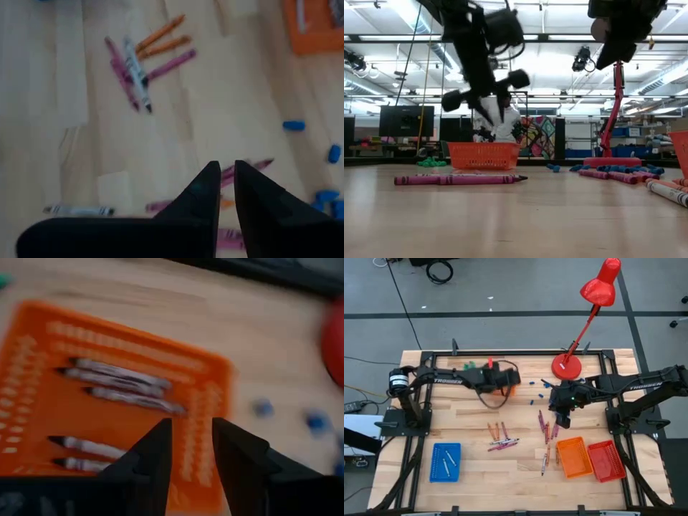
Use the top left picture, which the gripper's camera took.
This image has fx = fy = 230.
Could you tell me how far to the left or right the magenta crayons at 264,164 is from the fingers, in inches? Close to 2.4 inches to the right.
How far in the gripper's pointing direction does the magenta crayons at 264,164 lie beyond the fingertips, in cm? Around 15.2 centimeters to go.
